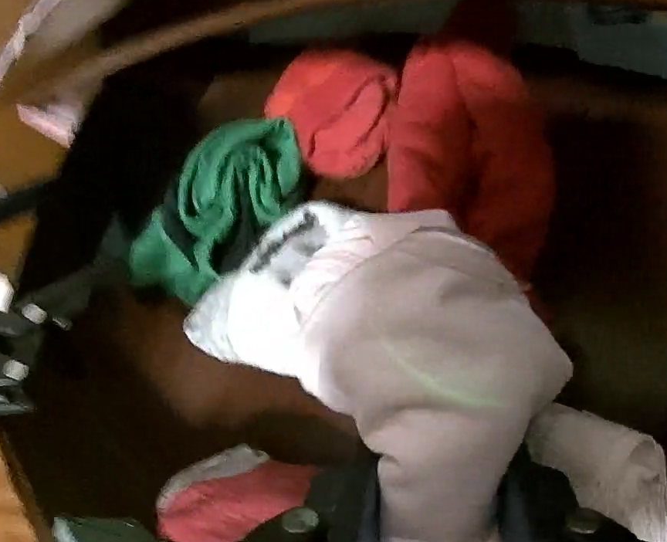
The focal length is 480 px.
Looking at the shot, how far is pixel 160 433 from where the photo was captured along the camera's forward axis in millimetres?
271

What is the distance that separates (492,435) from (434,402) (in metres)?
0.013

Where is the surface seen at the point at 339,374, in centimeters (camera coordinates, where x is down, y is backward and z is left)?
(2.2, -10.3, -0.1)

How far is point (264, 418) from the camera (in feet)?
0.739

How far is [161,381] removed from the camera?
0.283 meters

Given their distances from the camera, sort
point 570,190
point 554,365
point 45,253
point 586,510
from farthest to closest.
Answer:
1. point 45,253
2. point 570,190
3. point 554,365
4. point 586,510

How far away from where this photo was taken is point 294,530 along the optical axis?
0.073 metres

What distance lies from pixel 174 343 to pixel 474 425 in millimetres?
236

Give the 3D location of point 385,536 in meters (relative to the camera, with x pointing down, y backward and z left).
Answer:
(0.055, -0.090, -0.009)

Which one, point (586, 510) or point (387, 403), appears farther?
point (387, 403)

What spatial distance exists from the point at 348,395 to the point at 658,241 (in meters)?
0.114

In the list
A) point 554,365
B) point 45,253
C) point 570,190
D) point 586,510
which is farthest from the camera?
point 45,253

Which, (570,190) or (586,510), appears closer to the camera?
(586,510)

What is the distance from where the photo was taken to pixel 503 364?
0.297ft

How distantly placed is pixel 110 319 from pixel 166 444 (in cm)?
11.7

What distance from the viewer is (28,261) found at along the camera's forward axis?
274 mm

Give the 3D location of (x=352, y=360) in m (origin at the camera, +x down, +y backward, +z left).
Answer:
(0.019, -0.101, -0.004)

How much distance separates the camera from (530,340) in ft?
0.307

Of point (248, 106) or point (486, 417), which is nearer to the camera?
point (486, 417)

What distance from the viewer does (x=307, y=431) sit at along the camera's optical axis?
0.677 ft

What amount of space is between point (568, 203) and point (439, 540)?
12.5 cm

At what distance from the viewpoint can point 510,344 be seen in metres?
0.093

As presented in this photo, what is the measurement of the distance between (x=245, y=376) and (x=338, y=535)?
173 millimetres
